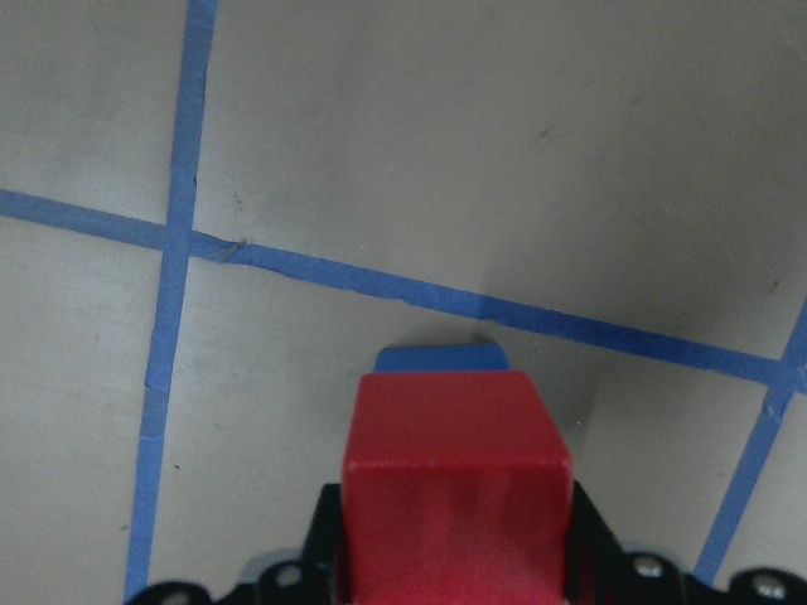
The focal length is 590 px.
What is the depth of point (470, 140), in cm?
20.5
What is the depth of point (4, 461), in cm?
24.7
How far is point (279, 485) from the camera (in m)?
0.244
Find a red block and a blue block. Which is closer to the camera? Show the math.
Red block: at (454, 479), depth: about 13.1 cm
Blue block: at (435, 359), depth: about 21.2 cm
Depths: 13.1 < 21.2
Closer: red block
